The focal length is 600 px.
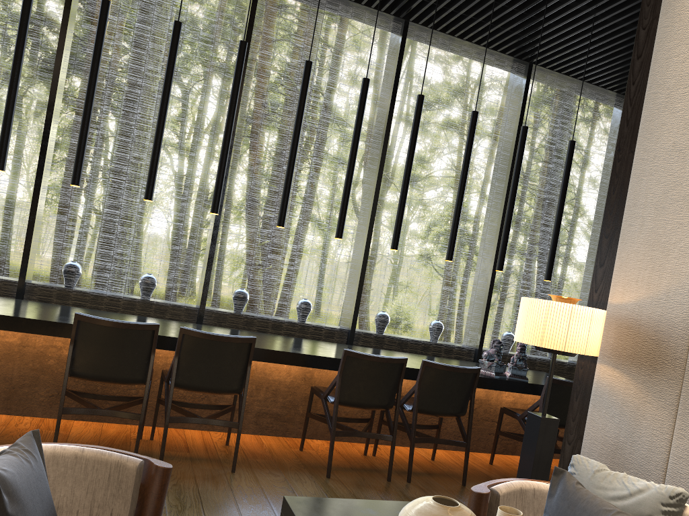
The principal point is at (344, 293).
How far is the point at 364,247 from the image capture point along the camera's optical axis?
235 inches

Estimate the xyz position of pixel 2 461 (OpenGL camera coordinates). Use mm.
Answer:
(-867, -428, -1509)

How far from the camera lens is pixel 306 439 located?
4.61m

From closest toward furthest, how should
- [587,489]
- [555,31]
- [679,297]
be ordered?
[587,489] < [679,297] < [555,31]

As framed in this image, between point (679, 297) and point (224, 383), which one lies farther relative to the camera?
point (224, 383)

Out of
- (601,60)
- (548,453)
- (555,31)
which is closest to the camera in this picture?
(548,453)

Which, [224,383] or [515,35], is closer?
[224,383]

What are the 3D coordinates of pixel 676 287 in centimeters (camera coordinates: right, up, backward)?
(139, 3, -250)

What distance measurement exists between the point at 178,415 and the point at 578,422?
2.74 meters

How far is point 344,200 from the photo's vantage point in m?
4.62

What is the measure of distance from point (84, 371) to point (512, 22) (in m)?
4.87

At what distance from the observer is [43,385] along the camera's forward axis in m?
4.00

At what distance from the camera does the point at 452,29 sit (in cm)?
595

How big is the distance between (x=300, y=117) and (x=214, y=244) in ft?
5.23

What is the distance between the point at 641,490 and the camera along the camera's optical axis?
2.07 metres

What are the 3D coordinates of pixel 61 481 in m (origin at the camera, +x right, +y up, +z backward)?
(-0.87, -0.58, -1.84)

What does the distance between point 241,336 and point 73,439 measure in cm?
125

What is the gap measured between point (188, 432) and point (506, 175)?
4301 millimetres

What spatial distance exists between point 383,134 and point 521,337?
377 centimetres

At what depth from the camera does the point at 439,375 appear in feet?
13.4

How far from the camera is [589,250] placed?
7.25 meters

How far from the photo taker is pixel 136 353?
11.4ft
